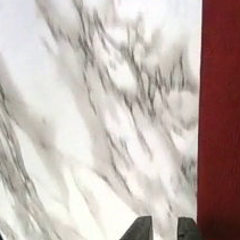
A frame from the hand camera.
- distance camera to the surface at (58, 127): 235 millimeters.
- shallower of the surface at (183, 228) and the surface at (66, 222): The surface at (183, 228).
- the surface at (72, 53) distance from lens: 212 millimeters.
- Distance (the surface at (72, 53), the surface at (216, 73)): 89 millimeters.
